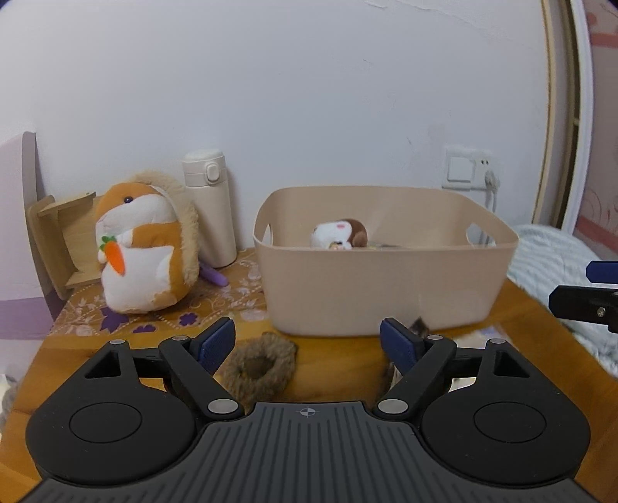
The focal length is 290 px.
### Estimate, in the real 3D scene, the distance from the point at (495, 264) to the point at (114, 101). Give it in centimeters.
58.2 cm.

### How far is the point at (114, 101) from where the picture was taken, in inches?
13.5 in.

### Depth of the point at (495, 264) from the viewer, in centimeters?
25.6 cm.

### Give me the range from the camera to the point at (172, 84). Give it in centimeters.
36.1 cm.

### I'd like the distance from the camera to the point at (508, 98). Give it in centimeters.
48.6 cm.

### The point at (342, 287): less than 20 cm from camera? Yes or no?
No.

